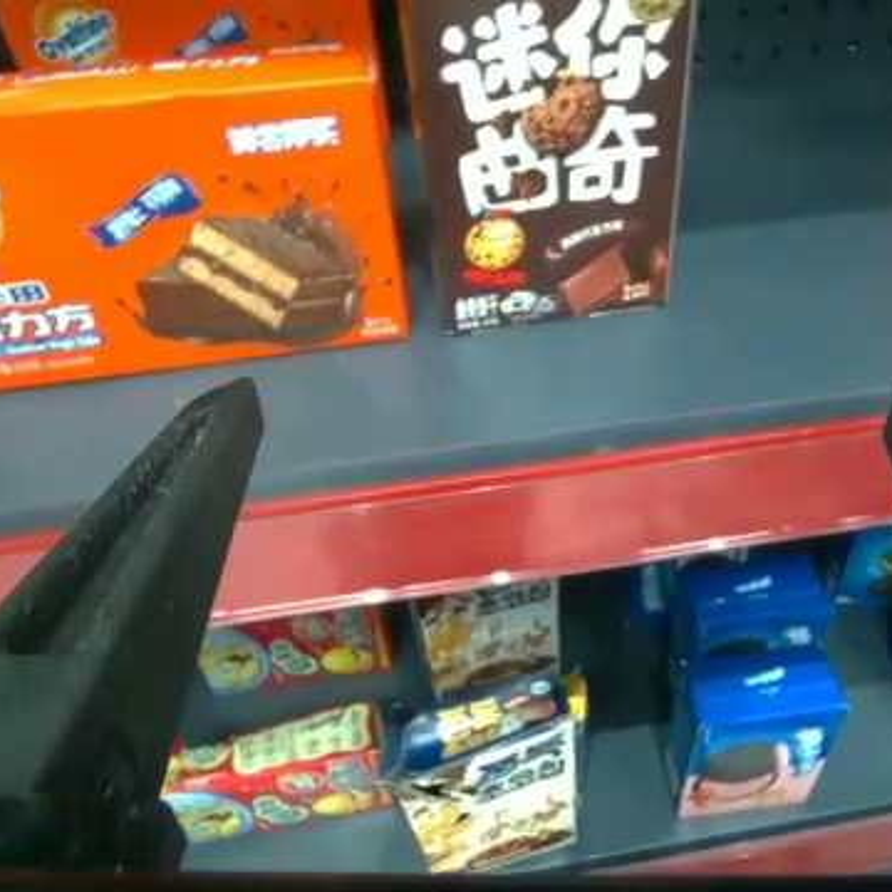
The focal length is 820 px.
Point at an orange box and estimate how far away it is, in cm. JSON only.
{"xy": [117, 219], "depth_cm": 28.0}
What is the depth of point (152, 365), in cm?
32.6
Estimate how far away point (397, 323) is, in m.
0.33
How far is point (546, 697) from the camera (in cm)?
52.4
